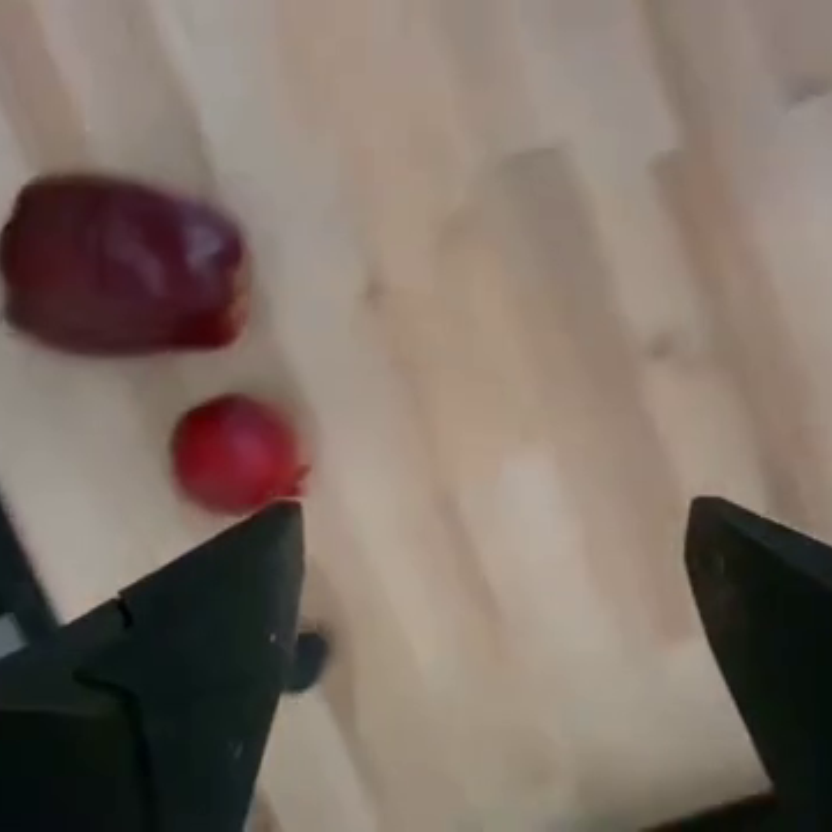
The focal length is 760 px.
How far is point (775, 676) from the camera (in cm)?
8.4
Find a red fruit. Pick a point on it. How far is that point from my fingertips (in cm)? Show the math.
Where the fingertips would meet: at (514, 541), depth: about 10.9 cm
Red fruit: at (119, 255), depth: about 25.2 cm
Forward = object depth - fingertip depth = 25.2 - 10.9 = 14.3 cm
Right of the fingertips: about -11.9 cm
Down from the fingertips: about -7.1 cm
Total distance = sqrt(forward^2 + right^2 + down^2) = sqrt(14.3^2 + (-11.9)^2 + (-7.1)^2) = 19.9 cm
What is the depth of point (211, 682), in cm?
7.3
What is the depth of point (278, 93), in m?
0.297
